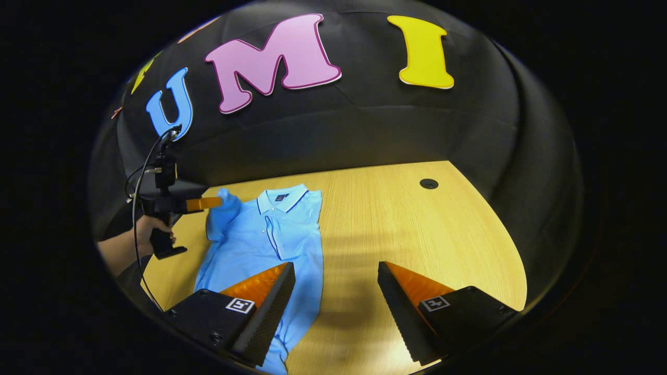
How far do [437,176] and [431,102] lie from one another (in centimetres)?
25.7

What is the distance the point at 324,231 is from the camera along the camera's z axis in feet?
1.185

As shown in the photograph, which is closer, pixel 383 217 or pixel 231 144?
pixel 383 217

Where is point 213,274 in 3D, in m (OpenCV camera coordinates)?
(-0.287, 0.223, 0.271)

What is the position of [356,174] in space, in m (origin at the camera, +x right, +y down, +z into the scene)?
(0.073, -0.067, 0.552)

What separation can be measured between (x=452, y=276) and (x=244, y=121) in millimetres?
654

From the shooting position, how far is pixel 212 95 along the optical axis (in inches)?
12.45

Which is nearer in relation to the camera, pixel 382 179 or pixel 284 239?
pixel 284 239

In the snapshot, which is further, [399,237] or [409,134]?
[409,134]

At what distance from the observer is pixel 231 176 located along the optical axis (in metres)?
0.622

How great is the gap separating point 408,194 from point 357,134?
0.241 meters

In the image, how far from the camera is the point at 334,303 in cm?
21.3

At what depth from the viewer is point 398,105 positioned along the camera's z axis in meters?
0.372

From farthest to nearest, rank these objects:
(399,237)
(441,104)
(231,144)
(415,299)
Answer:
1. (231,144)
2. (441,104)
3. (399,237)
4. (415,299)

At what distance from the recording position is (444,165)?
1.619 ft

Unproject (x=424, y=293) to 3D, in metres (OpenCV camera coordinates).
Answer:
(0.059, 0.075, 0.078)

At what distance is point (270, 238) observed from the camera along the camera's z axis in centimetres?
35.6

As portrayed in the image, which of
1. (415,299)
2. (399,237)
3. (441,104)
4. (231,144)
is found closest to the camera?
(415,299)

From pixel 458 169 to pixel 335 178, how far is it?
469 millimetres

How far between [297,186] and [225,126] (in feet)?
1.098

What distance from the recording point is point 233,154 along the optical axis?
51.5cm

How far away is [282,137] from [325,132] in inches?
5.37

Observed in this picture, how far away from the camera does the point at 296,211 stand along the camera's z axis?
43.3cm
